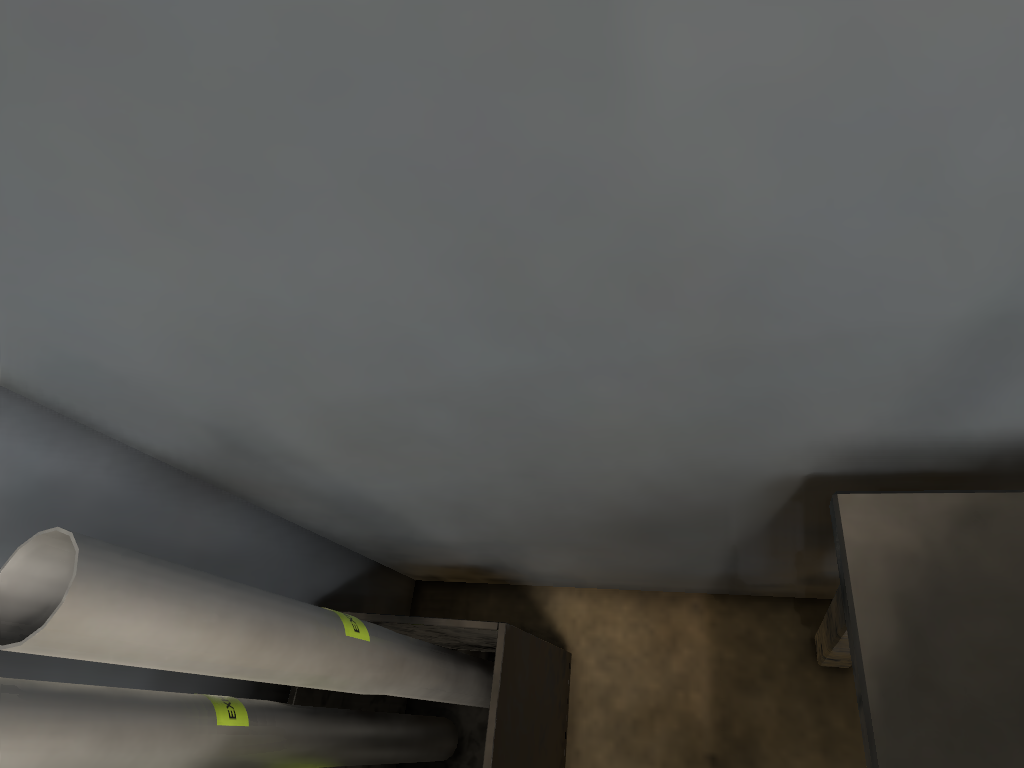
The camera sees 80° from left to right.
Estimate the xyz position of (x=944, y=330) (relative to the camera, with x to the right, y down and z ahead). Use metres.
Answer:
(0.218, -0.027, 0.306)

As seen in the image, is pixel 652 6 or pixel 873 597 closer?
pixel 652 6

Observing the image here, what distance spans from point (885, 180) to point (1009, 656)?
30.4 centimetres

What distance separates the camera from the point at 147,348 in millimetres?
417

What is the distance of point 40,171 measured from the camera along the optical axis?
27.6cm

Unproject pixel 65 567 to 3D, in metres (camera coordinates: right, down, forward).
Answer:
(-0.270, 0.111, 0.366)

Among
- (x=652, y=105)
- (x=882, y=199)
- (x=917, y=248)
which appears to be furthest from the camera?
(x=917, y=248)

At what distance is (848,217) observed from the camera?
24.8 centimetres

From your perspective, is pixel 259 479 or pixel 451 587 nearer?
pixel 259 479

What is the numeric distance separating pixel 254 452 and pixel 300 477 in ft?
0.223

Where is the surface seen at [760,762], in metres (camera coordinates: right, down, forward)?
(0.331, 0.504, 0.809)

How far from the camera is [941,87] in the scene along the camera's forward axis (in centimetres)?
19.6

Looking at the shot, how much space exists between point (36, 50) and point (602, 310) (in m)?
0.257

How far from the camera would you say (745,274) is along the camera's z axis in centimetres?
28.5

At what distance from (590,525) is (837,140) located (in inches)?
20.53

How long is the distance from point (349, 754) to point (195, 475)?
0.364m

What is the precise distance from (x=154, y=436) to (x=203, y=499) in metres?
0.138

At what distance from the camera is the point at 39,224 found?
31.0 centimetres

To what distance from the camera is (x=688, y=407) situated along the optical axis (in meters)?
0.407

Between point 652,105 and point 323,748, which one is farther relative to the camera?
point 323,748

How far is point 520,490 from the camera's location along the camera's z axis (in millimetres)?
597

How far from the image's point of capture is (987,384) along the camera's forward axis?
0.344 metres

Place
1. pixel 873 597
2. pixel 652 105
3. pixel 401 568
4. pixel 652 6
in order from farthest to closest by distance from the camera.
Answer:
pixel 401 568
pixel 873 597
pixel 652 105
pixel 652 6
